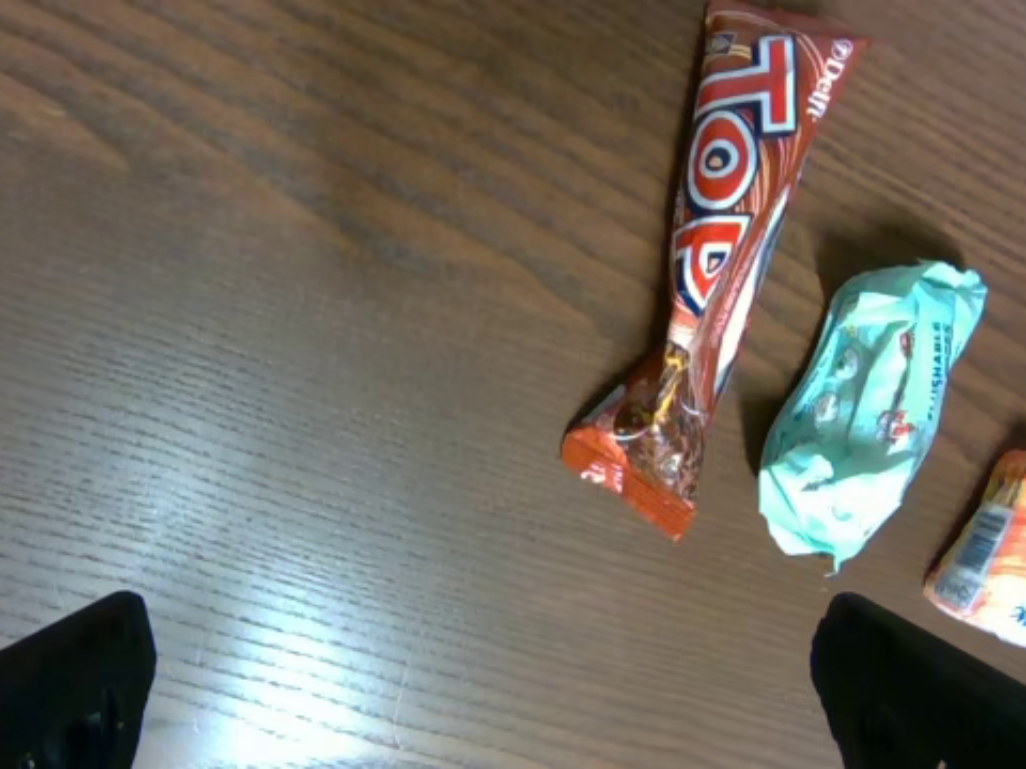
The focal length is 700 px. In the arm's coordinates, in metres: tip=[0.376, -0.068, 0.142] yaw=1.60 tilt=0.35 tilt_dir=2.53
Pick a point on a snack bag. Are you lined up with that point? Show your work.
Snack bag: at (1012, 579)
Spot straight below the gripper: (385, 407)
Gap right in the image ~ 0.248 m
Gap up in the image ~ -0.074 m
Image right, in the arm's axes = (cos(yaw), sin(yaw)) = (cos(1.60), sin(1.60)) = (-0.029, 1.000)
Image up, in the arm's axes = (-sin(yaw), cos(yaw)) = (-1.000, -0.029)
Move = gap right * image right + gap up * image up = 0.248 * (-0.029, 1.000) + (-0.074) * (-1.000, -0.029) = (0.067, 0.250) m
Target = tip + move = (0.376, -0.068) + (0.067, 0.250) = (0.443, 0.182) m
Length of the move = sqrt(0.067**2 + 0.250**2) = 0.259 m
Lined up (within 0.02 m)? 0.259 >= 0.02, so no
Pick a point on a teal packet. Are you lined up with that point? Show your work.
Teal packet: at (849, 441)
Spot straight below the gripper: (385, 407)
Gap right in the image ~ 0.159 m
Gap up in the image ~ -0.011 m
Image right, in the arm's axes = (cos(yaw), sin(yaw)) = (cos(1.60), sin(1.60)) = (-0.029, 1.000)
Image up, in the arm's axes = (-sin(yaw), cos(yaw)) = (-1.000, -0.029)
Move = gap right * image right + gap up * image up = 0.159 * (-0.029, 1.000) + (-0.011) * (-1.000, -0.029) = (0.006, 0.159) m
Target = tip + move = (0.376, -0.068) + (0.006, 0.159) = (0.382, 0.091) m
Length of the move = sqrt(0.006**2 + 0.159**2) = 0.159 m
Lined up (within 0.02 m)? 0.159 >= 0.02, so no
